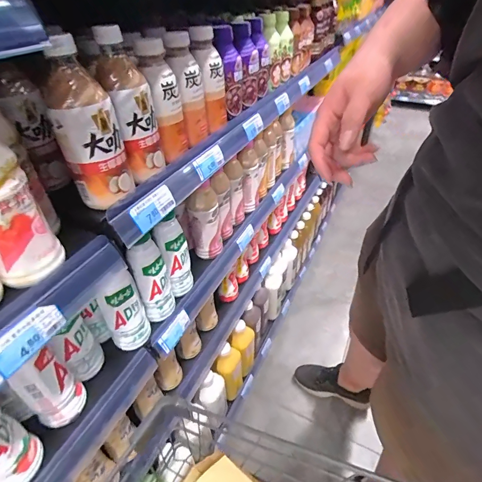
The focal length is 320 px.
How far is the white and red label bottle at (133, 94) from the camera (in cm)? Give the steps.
Opposite edges: (101, 25), (157, 174)
Actual size: about 20.7 cm
Apparent size = sqrt((157 - 101)^2 + (174 - 25)^2) = 159 px
Distance = focal length * actual size / apparent size = 320 * 20.7 / 159 = 41.7 cm
